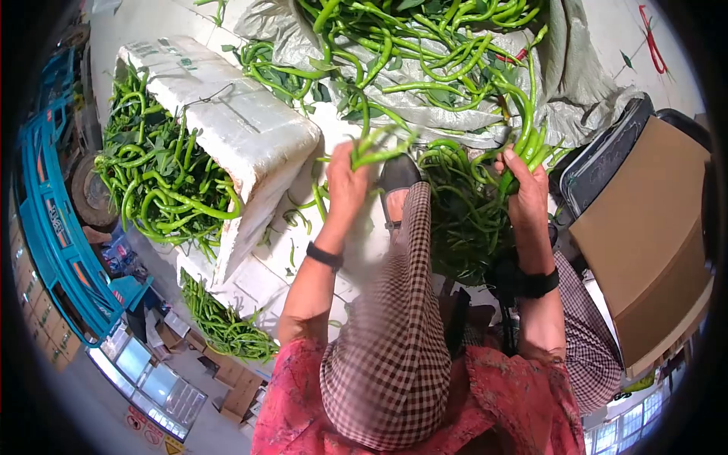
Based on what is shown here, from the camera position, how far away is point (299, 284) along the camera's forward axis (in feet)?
1.161

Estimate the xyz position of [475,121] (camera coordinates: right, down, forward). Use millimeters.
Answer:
(194, -164, 356)

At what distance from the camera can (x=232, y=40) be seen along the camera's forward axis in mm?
386

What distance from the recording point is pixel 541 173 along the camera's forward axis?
10.02 inches

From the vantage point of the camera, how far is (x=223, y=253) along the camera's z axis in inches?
16.04

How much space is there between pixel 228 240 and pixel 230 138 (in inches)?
7.45

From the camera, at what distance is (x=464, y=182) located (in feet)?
1.461

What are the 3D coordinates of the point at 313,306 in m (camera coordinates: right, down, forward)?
(-0.084, 0.148, 0.349)

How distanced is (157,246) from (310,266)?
1818mm

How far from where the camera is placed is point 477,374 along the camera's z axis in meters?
0.166

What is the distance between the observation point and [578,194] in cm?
30.3

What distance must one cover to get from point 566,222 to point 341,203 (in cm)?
54.9

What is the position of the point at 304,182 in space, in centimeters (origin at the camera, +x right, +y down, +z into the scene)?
(-14.8, -7.9, 55.3)

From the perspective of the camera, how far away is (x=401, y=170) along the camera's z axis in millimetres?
444

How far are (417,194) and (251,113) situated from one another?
1.034ft

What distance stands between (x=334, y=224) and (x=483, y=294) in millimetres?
533

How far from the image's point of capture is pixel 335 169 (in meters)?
0.366

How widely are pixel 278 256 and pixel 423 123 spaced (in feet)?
2.016
